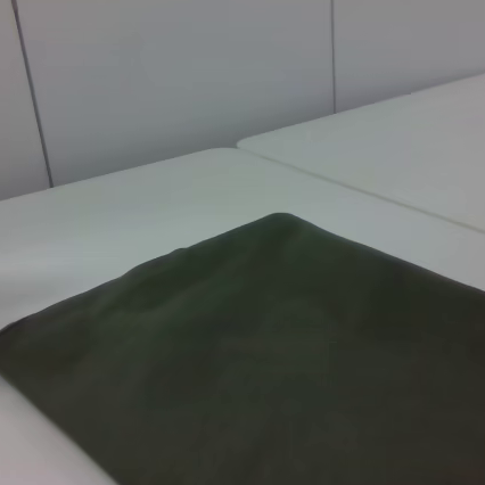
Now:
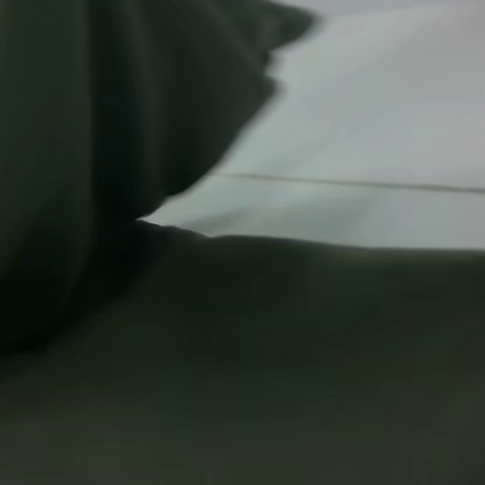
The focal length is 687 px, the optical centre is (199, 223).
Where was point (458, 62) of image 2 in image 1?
out of view
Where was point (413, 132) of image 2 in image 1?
out of view
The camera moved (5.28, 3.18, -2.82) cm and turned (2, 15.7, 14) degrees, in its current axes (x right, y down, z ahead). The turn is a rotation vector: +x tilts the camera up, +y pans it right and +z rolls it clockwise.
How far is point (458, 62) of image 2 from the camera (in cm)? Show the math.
Same point in image 1: out of view, so can't triangulate
Depth by eye: about 72.3 cm
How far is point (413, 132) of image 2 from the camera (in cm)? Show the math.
Same point in image 1: out of view, so can't triangulate
Depth by eye: about 56.0 cm
